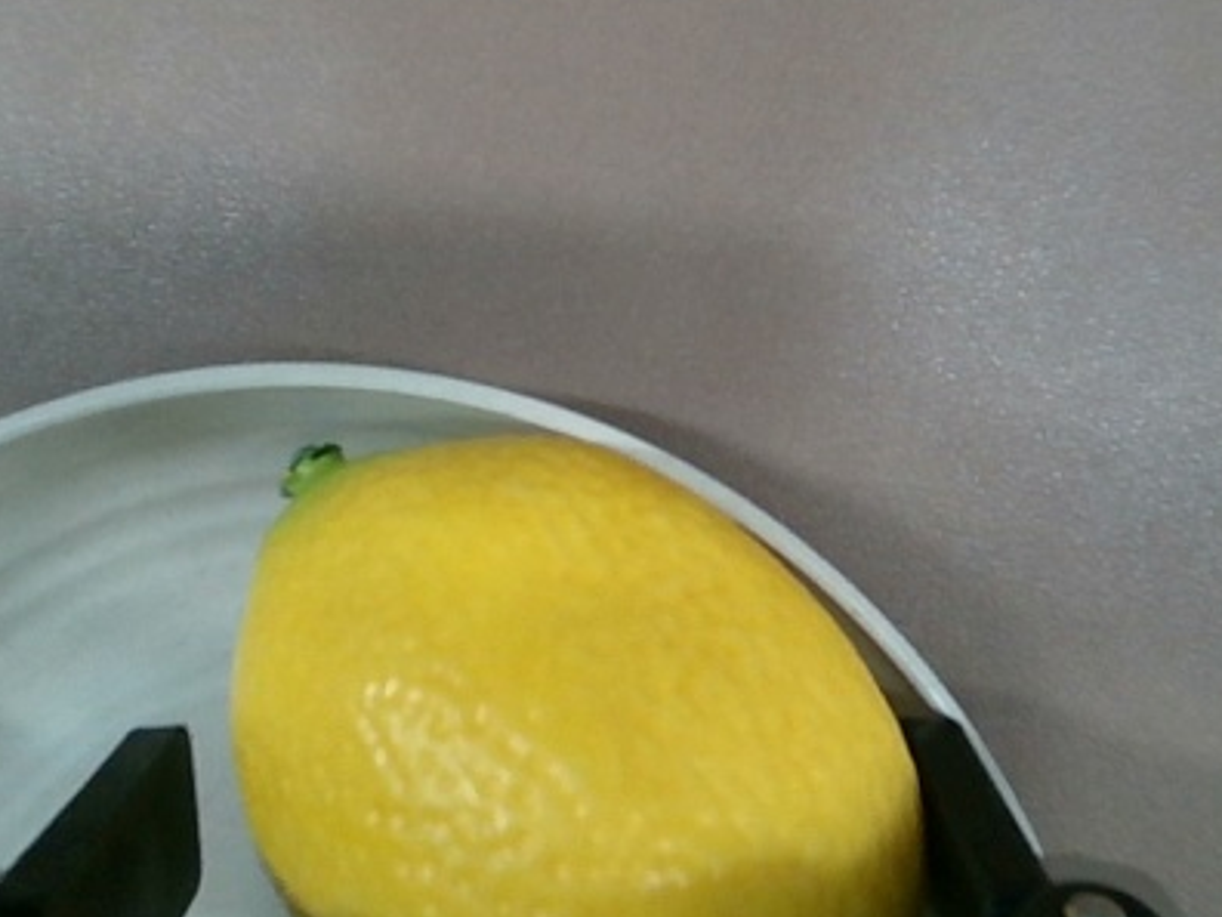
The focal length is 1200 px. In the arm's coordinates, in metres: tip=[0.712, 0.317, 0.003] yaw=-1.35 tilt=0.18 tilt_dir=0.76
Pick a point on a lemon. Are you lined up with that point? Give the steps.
Lemon: at (575, 776)
Going straight down, the gripper lands at: (549, 739)
Gap right in the picture: about 0.011 m
Gap up in the picture: about 0.012 m, ignoring height (the point only appears below the landing spot because of the viewpoint)
Picture right, in the arm's axes = (cos(yaw), sin(yaw)) = (cos(-1.35), sin(-1.35)) = (0.219, -0.976)
Picture up, in the arm's axes = (-sin(yaw), cos(yaw)) = (0.976, 0.219)
Move = gap right * picture right + gap up * picture up = 0.011 * (0.219, -0.976) + 0.012 * (0.976, 0.219) = (0.014, -0.008) m
Goal = tip + move = (0.712, 0.317) + (0.014, -0.008) = (0.726, 0.309) m
Length of the move = sqrt(0.014^2 + (-0.008)^2) = 0.016 m
Lined up (within 0.02 m)? 0.016 < 0.02, so yes
